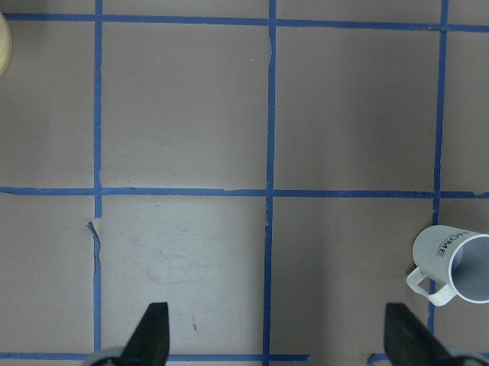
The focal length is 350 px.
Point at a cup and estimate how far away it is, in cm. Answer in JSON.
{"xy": [451, 255], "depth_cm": 41.7}
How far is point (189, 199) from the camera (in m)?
0.500
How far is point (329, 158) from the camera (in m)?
0.504
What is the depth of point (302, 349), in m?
0.513
